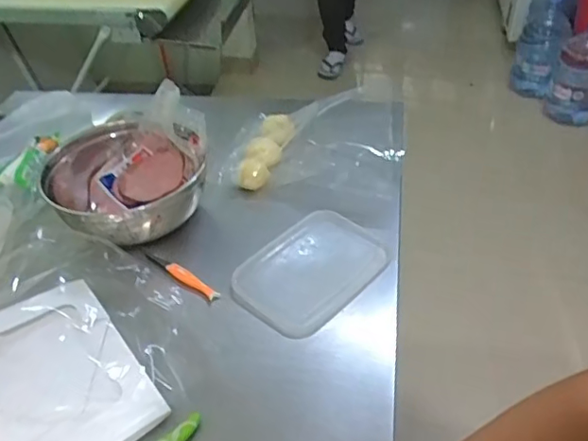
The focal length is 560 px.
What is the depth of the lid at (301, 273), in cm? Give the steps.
Endpoints: (255, 316), (360, 226)
Physical span ≈ 18.5 cm
Apparent span = √((360 − 255)² + (316 − 226)²) = 138 px
Depth = focal length × physical span / apparent span = 560 × 18.5 / 138 = 75.1 cm
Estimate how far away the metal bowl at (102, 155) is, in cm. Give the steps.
Endpoints: (39, 181), (204, 181)
Physical span ≈ 24.1 cm
Apparent span = 204 − 39 = 165 px
Depth = focal length × physical span / apparent span = 560 × 24.1 / 165 = 81.8 cm
